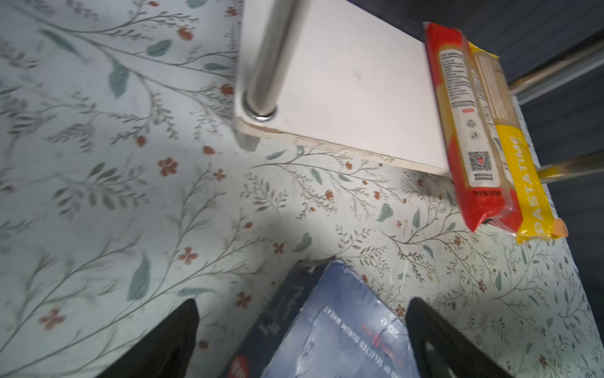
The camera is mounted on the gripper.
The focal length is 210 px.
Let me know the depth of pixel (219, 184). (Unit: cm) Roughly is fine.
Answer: 21 cm
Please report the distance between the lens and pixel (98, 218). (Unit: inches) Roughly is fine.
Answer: 7 in
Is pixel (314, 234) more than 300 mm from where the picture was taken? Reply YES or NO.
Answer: NO
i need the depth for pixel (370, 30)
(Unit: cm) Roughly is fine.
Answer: 28 cm
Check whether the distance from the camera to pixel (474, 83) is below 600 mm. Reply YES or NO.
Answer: YES
